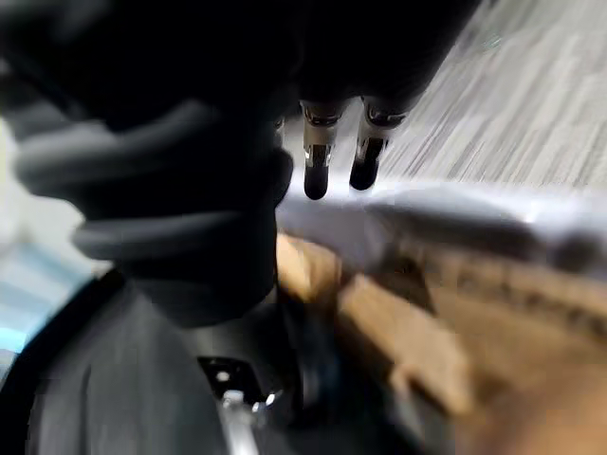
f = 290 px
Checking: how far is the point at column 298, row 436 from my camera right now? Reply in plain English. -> Close to 12.7 cm.
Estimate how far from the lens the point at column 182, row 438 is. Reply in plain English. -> Looks like 13.9 cm.
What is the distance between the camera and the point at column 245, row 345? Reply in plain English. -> The depth is 9.3 cm.
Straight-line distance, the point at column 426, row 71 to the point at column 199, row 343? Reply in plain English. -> About 9.7 cm apart.
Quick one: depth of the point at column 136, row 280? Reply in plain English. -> Estimated at 6.6 cm.
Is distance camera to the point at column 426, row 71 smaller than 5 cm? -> No.
